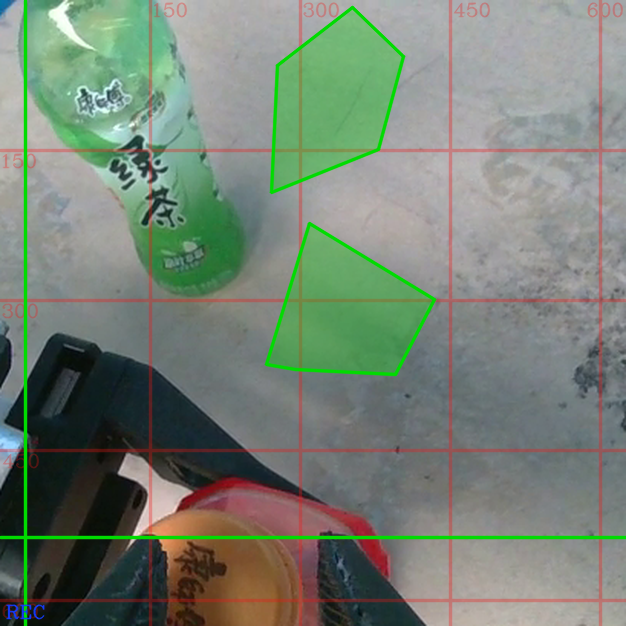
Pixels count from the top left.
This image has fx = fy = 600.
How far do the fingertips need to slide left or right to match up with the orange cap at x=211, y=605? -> left: 0.2in
